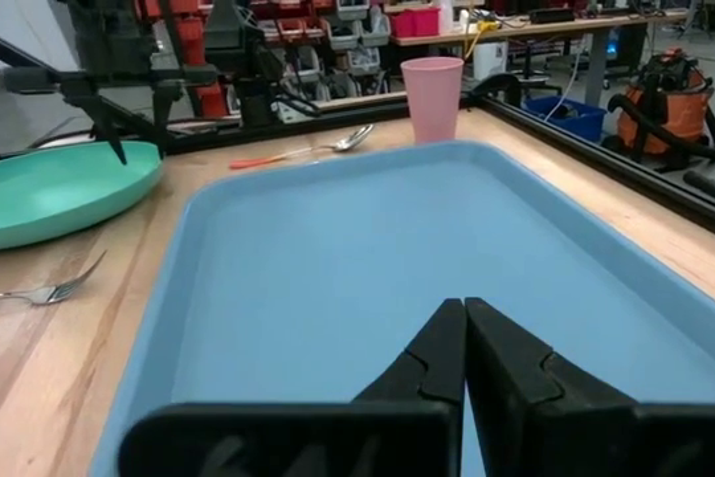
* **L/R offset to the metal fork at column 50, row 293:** 31.9 cm to the left.
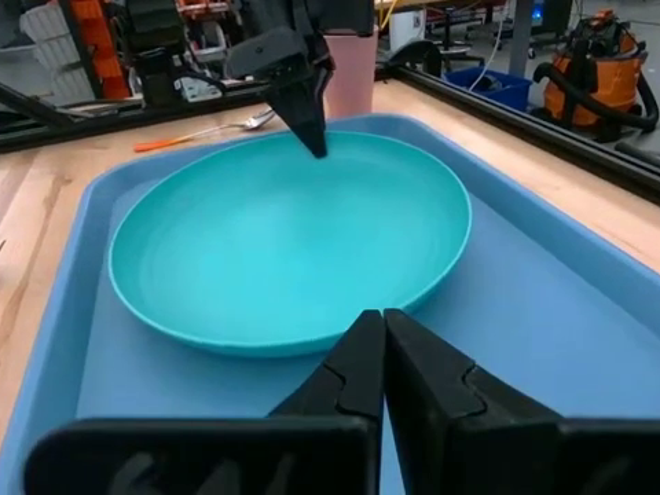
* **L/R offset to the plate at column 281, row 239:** 5.6 cm to the left.
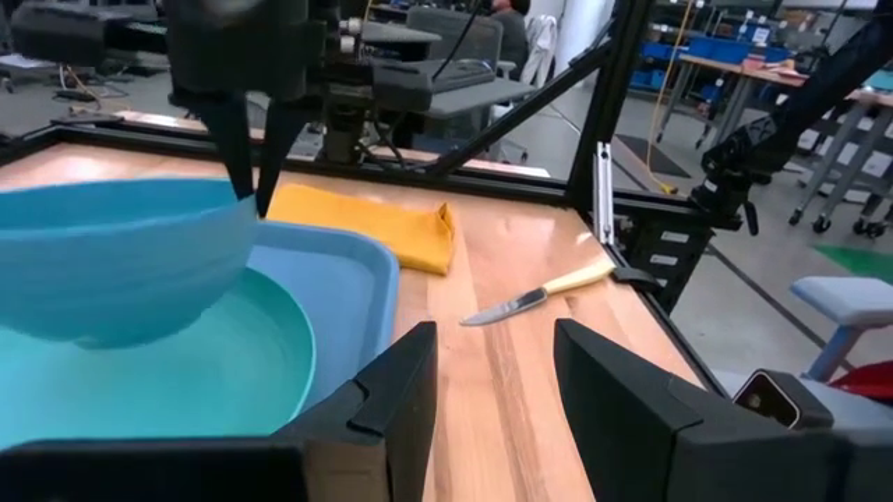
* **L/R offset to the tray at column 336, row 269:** 12.0 cm to the left.
